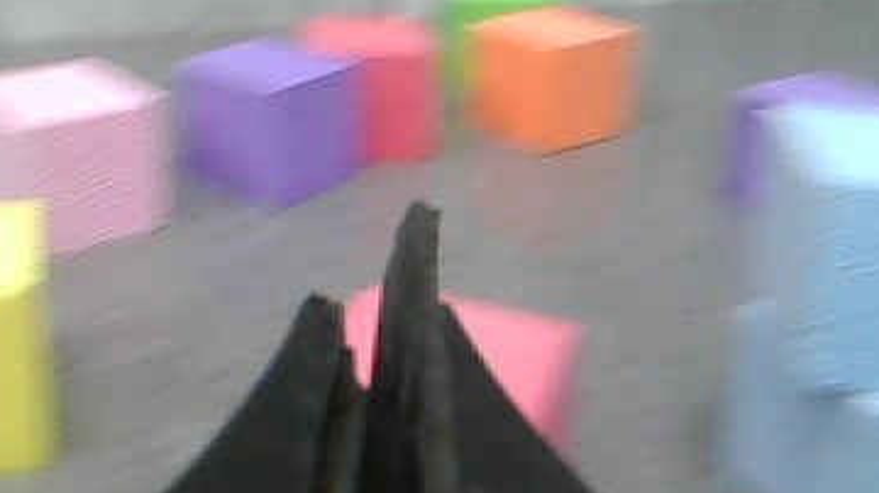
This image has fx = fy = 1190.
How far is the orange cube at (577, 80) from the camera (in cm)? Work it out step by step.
Physical span ~ 8.8 cm
Opposite edges: (474, 80), (636, 80)
Span in the image = 636 - 474 = 162 px
Depth = focal length * physical span / span in the image = 1190 * 8.8 / 162 = 64.6 cm
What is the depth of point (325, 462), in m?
0.094
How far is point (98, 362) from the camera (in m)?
0.414
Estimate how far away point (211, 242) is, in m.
0.508
